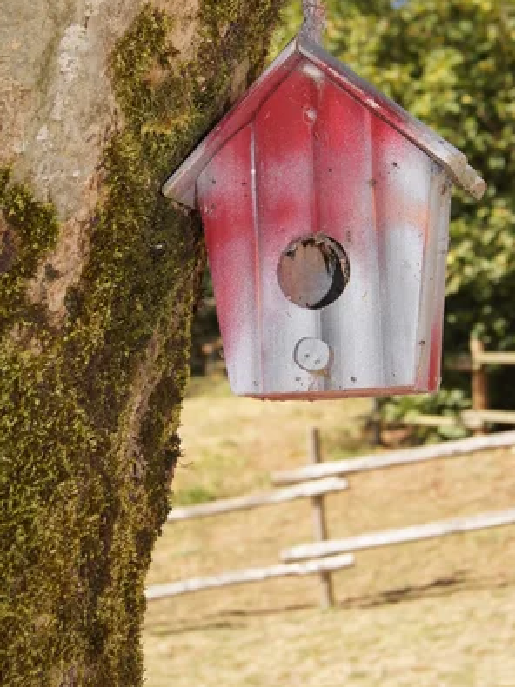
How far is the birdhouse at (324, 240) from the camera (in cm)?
113.5
